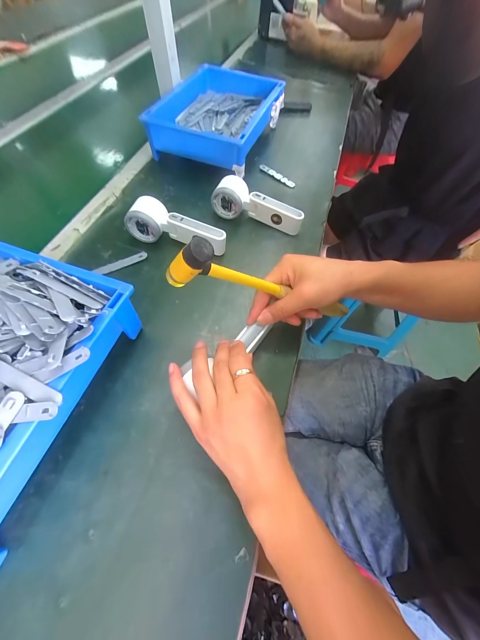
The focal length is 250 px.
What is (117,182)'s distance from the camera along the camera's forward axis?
1.705 ft

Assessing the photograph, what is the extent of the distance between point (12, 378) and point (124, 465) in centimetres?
14.5

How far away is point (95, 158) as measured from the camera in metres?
2.186

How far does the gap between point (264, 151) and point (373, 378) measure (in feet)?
1.918

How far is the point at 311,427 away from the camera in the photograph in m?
0.432

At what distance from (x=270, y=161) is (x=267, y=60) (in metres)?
0.852

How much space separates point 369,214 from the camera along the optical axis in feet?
2.247

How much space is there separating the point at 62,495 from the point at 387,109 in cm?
149.0

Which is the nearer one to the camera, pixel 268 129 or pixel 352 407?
pixel 352 407

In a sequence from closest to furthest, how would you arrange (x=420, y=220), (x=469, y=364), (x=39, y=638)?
(x=39, y=638)
(x=420, y=220)
(x=469, y=364)

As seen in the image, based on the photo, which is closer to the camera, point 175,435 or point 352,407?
point 175,435

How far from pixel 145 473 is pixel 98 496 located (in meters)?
0.051

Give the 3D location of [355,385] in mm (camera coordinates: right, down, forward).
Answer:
(196, 111, 426)

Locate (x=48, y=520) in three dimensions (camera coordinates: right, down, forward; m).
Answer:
(-0.195, 0.205, 0.257)

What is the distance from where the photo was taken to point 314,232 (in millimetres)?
477

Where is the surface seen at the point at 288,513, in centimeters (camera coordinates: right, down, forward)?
(4.3, 17.2, 22.4)

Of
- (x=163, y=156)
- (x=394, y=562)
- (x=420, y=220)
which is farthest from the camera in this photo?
(x=420, y=220)

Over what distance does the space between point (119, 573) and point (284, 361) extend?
0.276 m

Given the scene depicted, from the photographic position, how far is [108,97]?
58.17 inches

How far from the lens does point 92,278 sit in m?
0.297

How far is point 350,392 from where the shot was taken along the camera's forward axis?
424 millimetres

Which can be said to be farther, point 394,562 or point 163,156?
point 163,156

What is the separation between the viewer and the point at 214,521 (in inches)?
10.18
